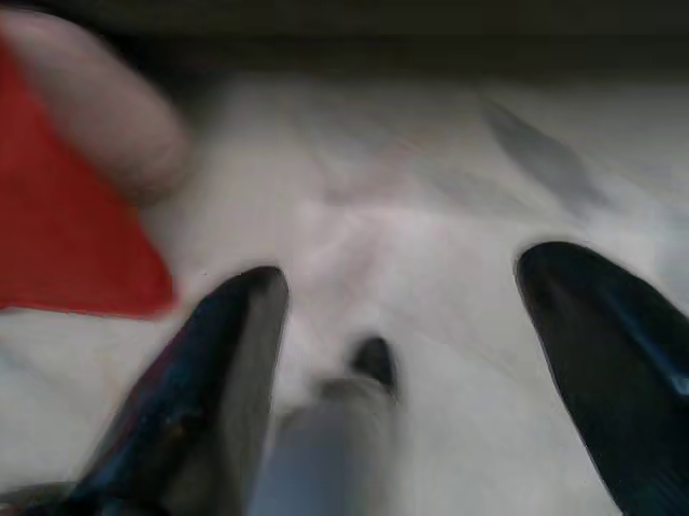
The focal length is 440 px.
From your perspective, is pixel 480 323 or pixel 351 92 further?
pixel 351 92

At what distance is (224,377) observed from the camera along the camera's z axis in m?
0.060

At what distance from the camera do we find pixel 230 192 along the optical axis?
31.19 inches

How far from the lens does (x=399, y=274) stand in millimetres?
636

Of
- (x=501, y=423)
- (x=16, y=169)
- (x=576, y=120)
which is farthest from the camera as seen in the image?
(x=576, y=120)

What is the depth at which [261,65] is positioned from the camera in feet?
2.740

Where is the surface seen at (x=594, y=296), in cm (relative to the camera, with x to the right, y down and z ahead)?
(4.2, 0.7, 7.1)

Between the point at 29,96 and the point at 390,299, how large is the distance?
0.481m

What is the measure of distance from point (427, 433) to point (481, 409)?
0.084 metres

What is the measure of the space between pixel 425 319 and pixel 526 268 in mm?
537

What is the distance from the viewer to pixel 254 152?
0.809 metres

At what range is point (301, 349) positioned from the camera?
640 millimetres

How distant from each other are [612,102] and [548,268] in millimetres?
885

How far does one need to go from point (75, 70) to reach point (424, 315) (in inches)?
20.31

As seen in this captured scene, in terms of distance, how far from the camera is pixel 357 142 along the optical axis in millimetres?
782

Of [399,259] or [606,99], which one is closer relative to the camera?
[399,259]

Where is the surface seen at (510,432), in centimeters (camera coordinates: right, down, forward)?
(23.1, 24.6, 59.1)

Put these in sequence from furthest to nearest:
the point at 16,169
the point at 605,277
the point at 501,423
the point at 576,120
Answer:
the point at 576,120 → the point at 501,423 → the point at 16,169 → the point at 605,277

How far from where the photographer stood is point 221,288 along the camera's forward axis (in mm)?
78

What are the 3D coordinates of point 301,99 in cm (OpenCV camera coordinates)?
(-8.3, -30.4, 82.2)

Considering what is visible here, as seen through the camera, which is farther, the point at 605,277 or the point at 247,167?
the point at 247,167

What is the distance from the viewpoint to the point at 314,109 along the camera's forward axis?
32.12 inches
